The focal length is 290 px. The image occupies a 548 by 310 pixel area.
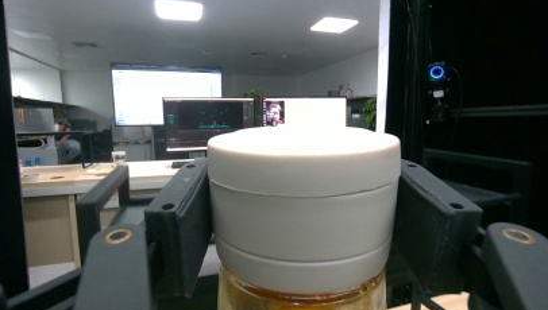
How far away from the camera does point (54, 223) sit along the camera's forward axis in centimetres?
128.4

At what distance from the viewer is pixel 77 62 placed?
16.753 feet

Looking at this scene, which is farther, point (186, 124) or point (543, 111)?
point (186, 124)

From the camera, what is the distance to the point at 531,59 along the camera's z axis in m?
0.92

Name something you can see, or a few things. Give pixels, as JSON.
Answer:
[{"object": "jar", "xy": [303, 197]}]

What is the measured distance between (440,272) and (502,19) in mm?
1289

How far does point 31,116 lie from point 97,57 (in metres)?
2.02

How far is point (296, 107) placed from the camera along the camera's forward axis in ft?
5.93

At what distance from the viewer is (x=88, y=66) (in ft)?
17.07

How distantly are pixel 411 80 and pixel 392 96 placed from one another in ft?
0.32

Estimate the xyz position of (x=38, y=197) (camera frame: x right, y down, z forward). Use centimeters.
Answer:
(-101.6, 18.4, 125.9)

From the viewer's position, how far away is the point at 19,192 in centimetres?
116.6

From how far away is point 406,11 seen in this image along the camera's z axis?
3.932ft

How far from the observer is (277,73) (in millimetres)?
6245

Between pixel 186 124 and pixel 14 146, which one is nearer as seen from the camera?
pixel 14 146

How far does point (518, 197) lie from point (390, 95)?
3.552 feet

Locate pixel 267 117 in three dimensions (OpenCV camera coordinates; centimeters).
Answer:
(-3.6, -22.7, 180.3)

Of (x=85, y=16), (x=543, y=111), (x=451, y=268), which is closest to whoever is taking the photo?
(x=451, y=268)
